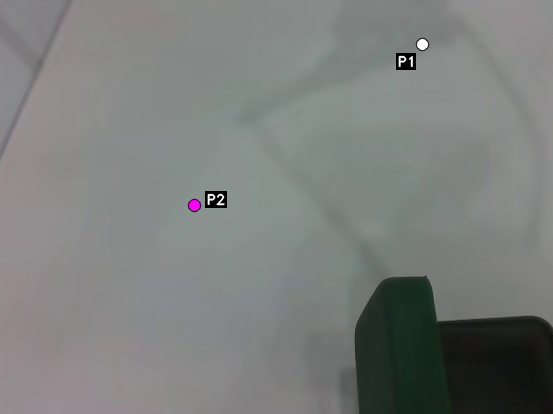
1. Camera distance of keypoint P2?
About 38.4 centimeters from the camera.
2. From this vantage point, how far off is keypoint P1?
That's 38.1 centimeters.
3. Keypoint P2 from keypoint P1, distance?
Roughly 17.1 centimeters in a straight line.
